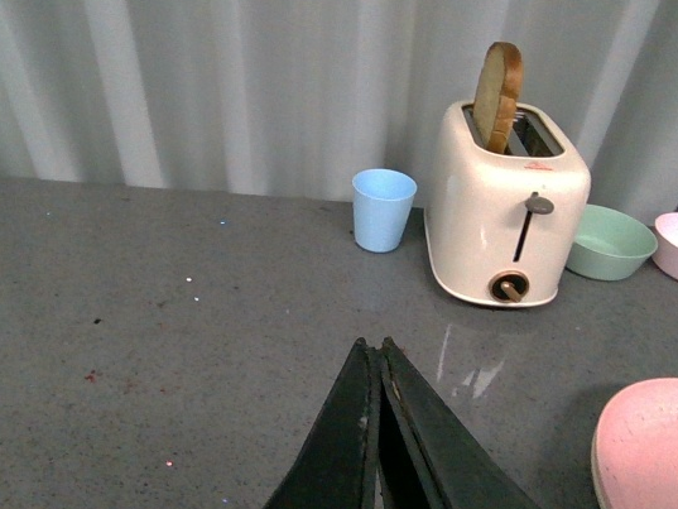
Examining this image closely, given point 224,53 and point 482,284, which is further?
point 224,53

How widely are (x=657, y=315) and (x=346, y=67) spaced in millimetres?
466

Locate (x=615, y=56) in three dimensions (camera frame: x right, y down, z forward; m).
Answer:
(0.336, -0.241, 0.618)

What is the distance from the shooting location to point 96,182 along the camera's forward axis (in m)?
0.76

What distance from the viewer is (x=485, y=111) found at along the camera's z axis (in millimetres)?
554

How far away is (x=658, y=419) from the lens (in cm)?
43.5

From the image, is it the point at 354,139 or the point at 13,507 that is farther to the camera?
the point at 354,139

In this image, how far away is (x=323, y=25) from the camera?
61.6 centimetres

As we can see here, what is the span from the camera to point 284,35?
24.85 inches

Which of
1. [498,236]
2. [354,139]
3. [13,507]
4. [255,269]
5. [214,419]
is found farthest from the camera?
[354,139]

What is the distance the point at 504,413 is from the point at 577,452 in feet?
0.20

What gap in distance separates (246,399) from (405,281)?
0.803 ft

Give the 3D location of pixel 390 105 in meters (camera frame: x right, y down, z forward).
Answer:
(0.069, -0.198, 0.671)

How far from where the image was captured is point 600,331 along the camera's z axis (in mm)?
548

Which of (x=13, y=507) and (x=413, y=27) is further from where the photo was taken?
(x=413, y=27)

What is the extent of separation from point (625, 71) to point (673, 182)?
0.18m

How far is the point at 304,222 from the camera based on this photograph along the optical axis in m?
0.69

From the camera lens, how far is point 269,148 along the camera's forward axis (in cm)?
71.3

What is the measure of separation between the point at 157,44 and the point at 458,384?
0.54 metres

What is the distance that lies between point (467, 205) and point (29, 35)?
57.5cm

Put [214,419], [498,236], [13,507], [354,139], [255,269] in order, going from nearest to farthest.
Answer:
[13,507], [214,419], [498,236], [255,269], [354,139]

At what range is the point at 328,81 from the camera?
65.2 cm

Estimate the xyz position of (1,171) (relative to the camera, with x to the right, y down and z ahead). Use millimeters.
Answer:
(-522, -129, 755)
